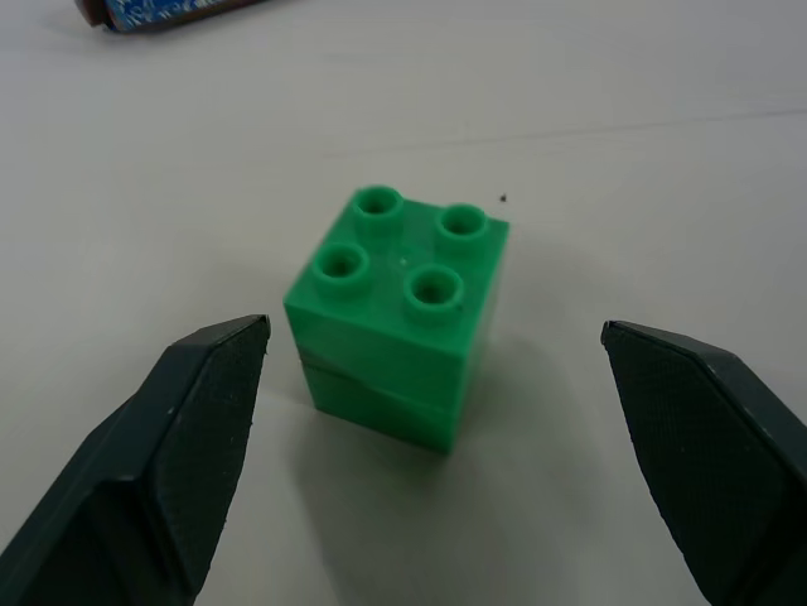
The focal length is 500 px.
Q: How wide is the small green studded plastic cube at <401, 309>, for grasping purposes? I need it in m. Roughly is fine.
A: Around 0.04 meters, I'd say.
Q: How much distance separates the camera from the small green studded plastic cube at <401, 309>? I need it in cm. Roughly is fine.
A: Looks like 9 centimeters.
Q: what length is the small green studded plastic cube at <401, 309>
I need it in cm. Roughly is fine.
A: I'd put the small green studded plastic cube at <401, 309> at 5 centimeters.
